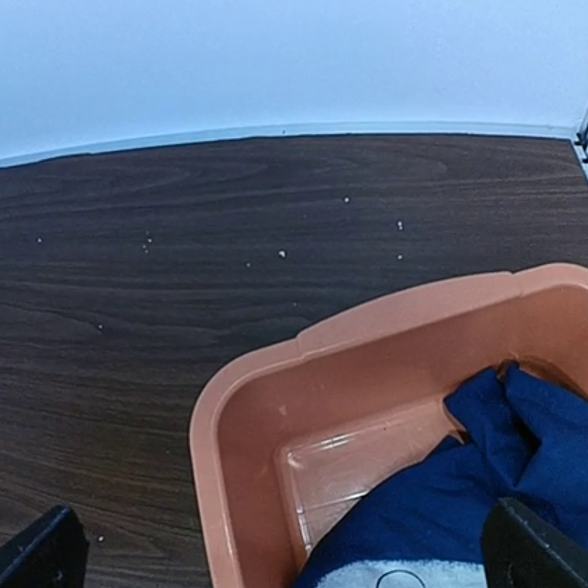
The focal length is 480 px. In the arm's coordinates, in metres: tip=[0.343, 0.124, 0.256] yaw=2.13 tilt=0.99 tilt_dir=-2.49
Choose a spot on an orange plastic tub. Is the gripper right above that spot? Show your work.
Orange plastic tub: pixel (319, 414)
Going straight down, the gripper lands at: (333, 549)
Error right in the image ~ -0.007 m
Error up in the image ~ 0.091 m
Image right, in the arm's axes = (cos(yaw), sin(yaw)) = (cos(2.13), sin(2.13)) = (-0.531, 0.848)
Image up, in the arm's axes = (-sin(yaw), cos(yaw)) = (-0.848, -0.531)
Move = error right * image right + error up * image up = -0.007 * (-0.531, 0.848) + 0.091 * (-0.848, -0.531) = (-0.073, -0.054) m
Goal = tip + move = (0.343, 0.124) + (-0.073, -0.054) = (0.270, 0.070) m
Distance to move = sqrt((-0.073)**2 + (-0.054)**2) = 0.091 m
Lined up (within 0.02 m)? 0.091 >= 0.02, so no
